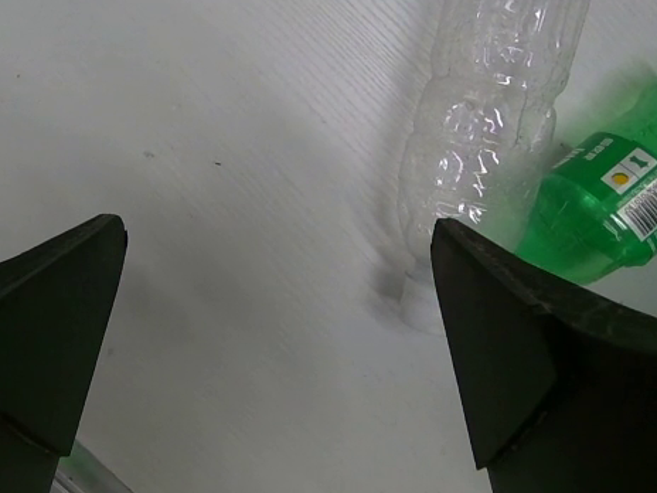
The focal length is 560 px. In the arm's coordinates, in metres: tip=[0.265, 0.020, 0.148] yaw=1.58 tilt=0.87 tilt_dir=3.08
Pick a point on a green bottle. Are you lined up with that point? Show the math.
Green bottle: at (640, 182)
Where the gripper would land if lowered straight down: (264, 195)
Error right in the picture ≈ 0.162 m
Error up in the picture ≈ 0.010 m
Picture right, in the arm's axes = (cos(yaw), sin(yaw)) = (cos(1.58), sin(1.58)) = (-0.009, 1.000)
Picture up, in the arm's axes = (-sin(yaw), cos(yaw)) = (-1.000, -0.009)
Move = error right × picture right + error up × picture up = 0.162 × (-0.009, 1.000) + 0.010 × (-1.000, -0.009) = (-0.011, 0.162) m
Target = tip + move = (0.265, 0.020) + (-0.011, 0.162) = (0.254, 0.182) m
Length of the move = √((-0.011)² + 0.162²) = 0.162 m
Lined up (within 0.02 m)? 0.162 ≥ 0.02, so no
